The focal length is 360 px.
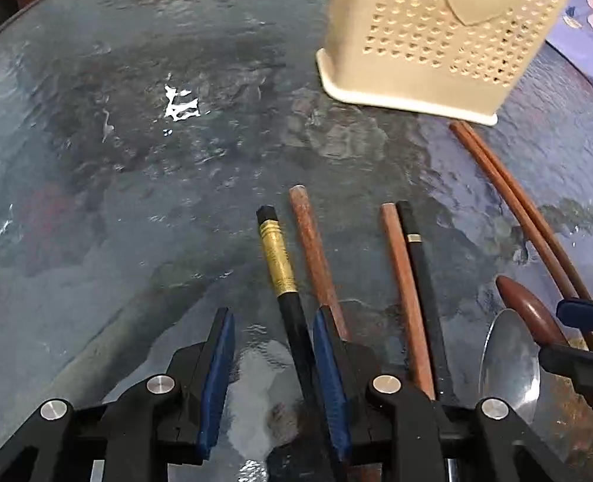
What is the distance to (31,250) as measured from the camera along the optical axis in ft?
0.43

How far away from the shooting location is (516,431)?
0.200 feet

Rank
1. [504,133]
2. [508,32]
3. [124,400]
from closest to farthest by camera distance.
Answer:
[124,400], [508,32], [504,133]

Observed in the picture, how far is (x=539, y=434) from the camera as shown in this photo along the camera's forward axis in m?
0.12

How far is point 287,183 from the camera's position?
173 millimetres

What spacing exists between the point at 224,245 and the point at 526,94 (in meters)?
0.32

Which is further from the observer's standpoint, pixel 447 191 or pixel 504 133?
pixel 504 133

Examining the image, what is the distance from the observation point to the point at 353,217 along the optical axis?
16.8cm

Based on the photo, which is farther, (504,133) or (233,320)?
(504,133)

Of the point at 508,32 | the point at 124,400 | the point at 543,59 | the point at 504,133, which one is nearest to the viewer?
the point at 124,400

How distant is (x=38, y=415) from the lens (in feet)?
0.19

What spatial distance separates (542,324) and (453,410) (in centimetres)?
10.0

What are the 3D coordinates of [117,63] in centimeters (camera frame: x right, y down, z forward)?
(-12.4, -12.3, 20.7)

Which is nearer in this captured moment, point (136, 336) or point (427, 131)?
point (136, 336)

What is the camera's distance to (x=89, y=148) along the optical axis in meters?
0.17

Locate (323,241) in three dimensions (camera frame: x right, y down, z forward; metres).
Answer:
(0.012, 0.000, 0.159)

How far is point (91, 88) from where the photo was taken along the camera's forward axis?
7.52 inches

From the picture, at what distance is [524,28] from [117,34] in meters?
0.29

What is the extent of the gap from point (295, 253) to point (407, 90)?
0.439 feet

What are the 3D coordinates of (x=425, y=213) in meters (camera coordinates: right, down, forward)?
(0.066, -0.013, 0.177)

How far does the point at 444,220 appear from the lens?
0.18 metres

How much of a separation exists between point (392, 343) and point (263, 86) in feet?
0.54

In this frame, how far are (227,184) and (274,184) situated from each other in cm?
2.2
